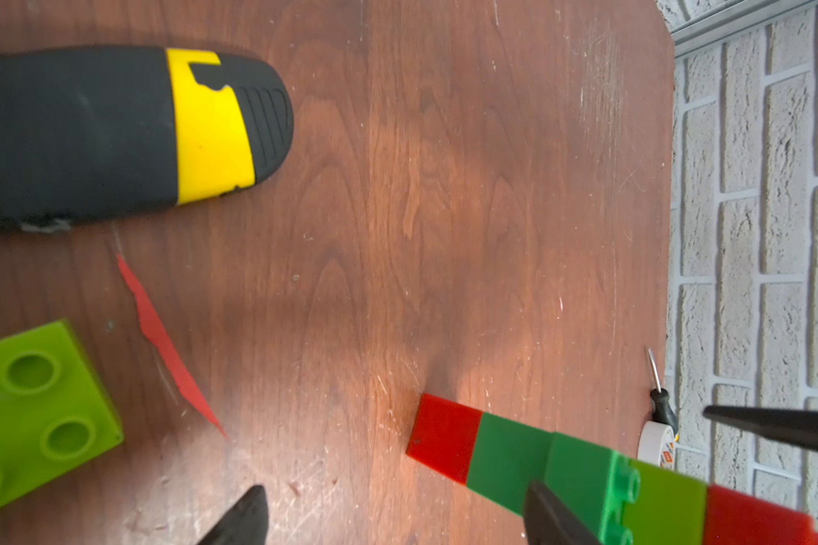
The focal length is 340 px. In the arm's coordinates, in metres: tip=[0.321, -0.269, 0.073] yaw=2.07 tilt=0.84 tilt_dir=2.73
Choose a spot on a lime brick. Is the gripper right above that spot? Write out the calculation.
Lime brick: pixel (3, 408)
Spot straight below the gripper: (306, 433)
Error right in the picture ≈ -0.079 m
Error up in the picture ≈ 0.030 m
Picture right, in the arm's axes = (cos(yaw), sin(yaw)) = (cos(2.07), sin(2.07)) = (-0.479, 0.878)
Picture up, in the arm's axes = (-sin(yaw), cos(yaw)) = (-0.878, -0.479)
Move = error right * picture right + error up * picture up = -0.079 * (-0.479, 0.878) + 0.030 * (-0.878, -0.479) = (0.012, -0.084) m
Goal = tip + move = (0.321, -0.269) + (0.012, -0.084) = (0.333, -0.353) m
Length of the move = sqrt(0.012^2 + (-0.084)^2) = 0.085 m
Lined up (within 0.02 m)? 0.085 >= 0.02, so no
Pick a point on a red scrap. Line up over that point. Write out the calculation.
Red scrap: pixel (165, 346)
Spot straight below the gripper: (306, 433)
Error right in the picture ≈ -0.049 m
Error up in the picture ≈ 0.038 m
Picture right, in the arm's axes = (cos(yaw), sin(yaw)) = (cos(2.07), sin(2.07)) = (-0.479, 0.878)
Picture up, in the arm's axes = (-sin(yaw), cos(yaw)) = (-0.878, -0.479)
Move = error right * picture right + error up * picture up = -0.049 * (-0.479, 0.878) + 0.038 * (-0.878, -0.479) = (-0.010, -0.061) m
Goal = tip + move = (0.321, -0.269) + (-0.010, -0.061) = (0.311, -0.330) m
Length of the move = sqrt((-0.010)^2 + (-0.061)^2) = 0.062 m
Already lined up (within 0.02 m)? 0.062 >= 0.02, so no
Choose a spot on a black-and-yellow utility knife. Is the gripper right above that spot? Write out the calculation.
Black-and-yellow utility knife: pixel (82, 132)
Spot straight below the gripper: (306, 433)
Error right in the picture ≈ -0.067 m
Error up in the picture ≈ 0.089 m
Picture right, in the arm's axes = (cos(yaw), sin(yaw)) = (cos(2.07), sin(2.07)) = (-0.479, 0.878)
Picture up, in the arm's axes = (-sin(yaw), cos(yaw)) = (-0.878, -0.479)
Move = error right * picture right + error up * picture up = -0.067 * (-0.479, 0.878) + 0.089 * (-0.878, -0.479) = (-0.046, -0.101) m
Goal = tip + move = (0.321, -0.269) + (-0.046, -0.101) = (0.275, -0.370) m
Length of the move = sqrt((-0.046)^2 + (-0.101)^2) = 0.111 m
Lined up (within 0.02 m)? 0.111 >= 0.02, so no
